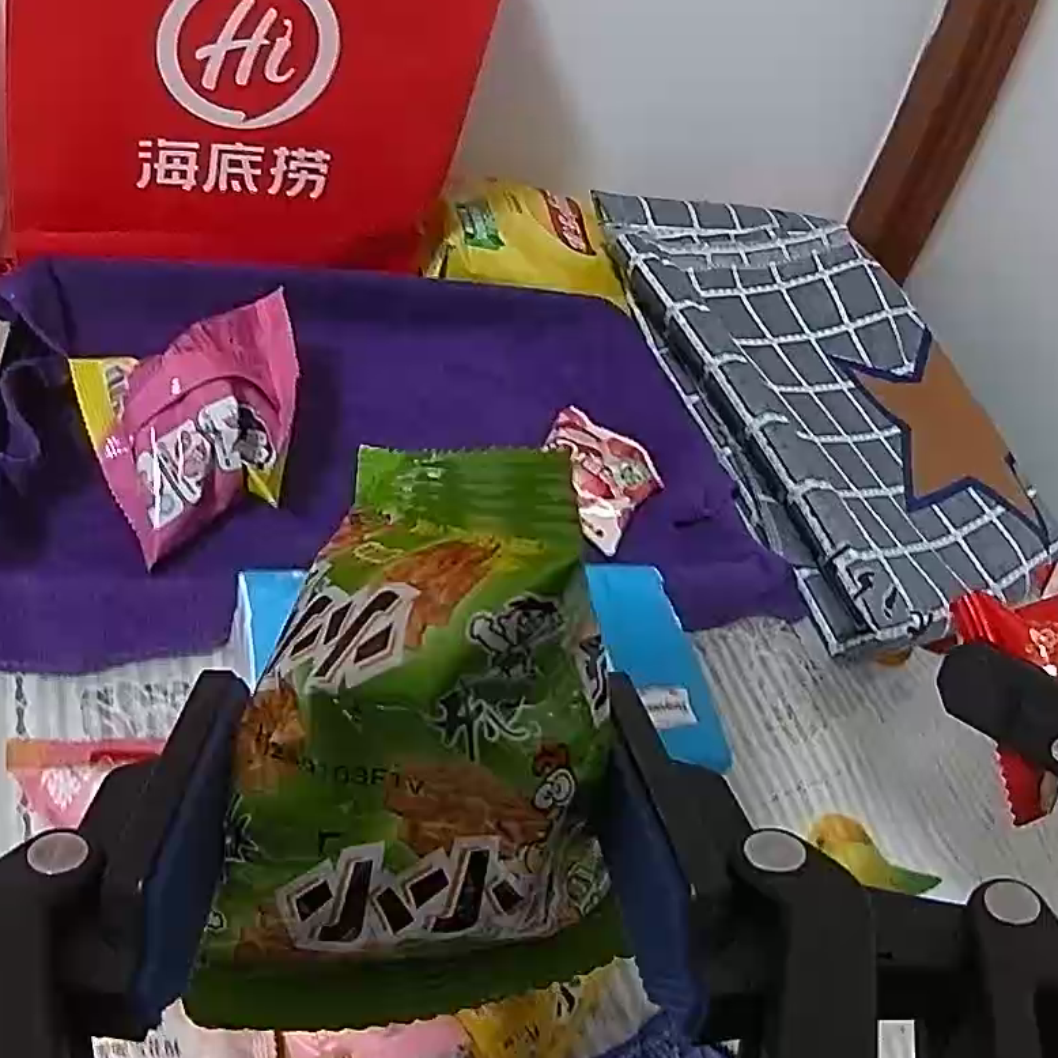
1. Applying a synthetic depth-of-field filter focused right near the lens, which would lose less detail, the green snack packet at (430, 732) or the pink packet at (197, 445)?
the green snack packet
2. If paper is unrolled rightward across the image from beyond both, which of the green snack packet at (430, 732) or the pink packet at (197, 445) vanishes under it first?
the pink packet
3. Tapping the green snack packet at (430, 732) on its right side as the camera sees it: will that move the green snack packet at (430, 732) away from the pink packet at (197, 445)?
no
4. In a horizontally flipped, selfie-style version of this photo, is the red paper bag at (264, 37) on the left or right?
right
